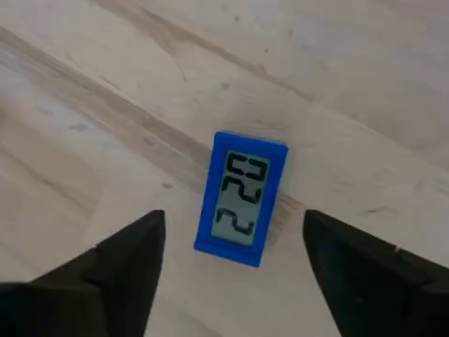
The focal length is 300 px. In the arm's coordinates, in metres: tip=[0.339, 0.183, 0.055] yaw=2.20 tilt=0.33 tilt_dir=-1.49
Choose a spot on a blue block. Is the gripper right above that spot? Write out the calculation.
Blue block: at (241, 197)
Where the gripper would land: (250, 195)
Offset right in the image ≈ -0.005 m
Offset up in the image ≈ -0.001 m
Image right, in the arm's axes = (cos(yaw), sin(yaw)) = (cos(2.20), sin(2.20)) = (-0.589, 0.808)
Image up, in the arm's axes = (-sin(yaw), cos(yaw)) = (-0.808, -0.589)
Move = offset right × image right + offset up × image up = -0.005 × (-0.589, 0.808) + (-0.001) × (-0.808, -0.589) = (0.004, -0.003) m
Goal = tip + move = (0.339, 0.183) + (0.004, -0.003) = (0.343, 0.180) m
Distance to move = √(0.004² + (-0.003)²) = 0.005 m
Lined up (within 0.02 m)? 0.005 < 0.02, so yes
